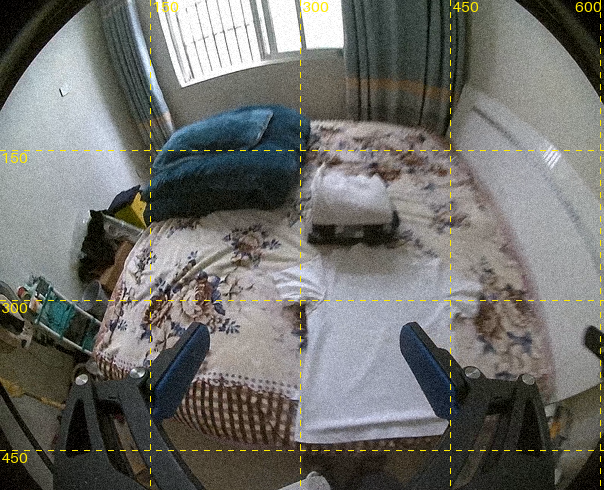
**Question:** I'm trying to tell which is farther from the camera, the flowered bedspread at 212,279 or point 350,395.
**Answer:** flowered bedspread at 212,279

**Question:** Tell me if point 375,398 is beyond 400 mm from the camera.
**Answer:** Yes

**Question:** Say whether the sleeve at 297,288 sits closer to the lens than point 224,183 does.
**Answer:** Yes

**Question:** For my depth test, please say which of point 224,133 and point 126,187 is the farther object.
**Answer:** point 126,187

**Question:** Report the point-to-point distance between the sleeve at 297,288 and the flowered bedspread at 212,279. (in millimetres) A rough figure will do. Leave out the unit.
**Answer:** 368

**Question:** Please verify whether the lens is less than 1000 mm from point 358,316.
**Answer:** Yes

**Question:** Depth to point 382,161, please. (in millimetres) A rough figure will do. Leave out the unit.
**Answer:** 1288

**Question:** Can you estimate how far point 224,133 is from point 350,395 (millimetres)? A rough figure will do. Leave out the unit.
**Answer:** 1390

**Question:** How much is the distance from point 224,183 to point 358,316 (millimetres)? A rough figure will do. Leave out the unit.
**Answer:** 865

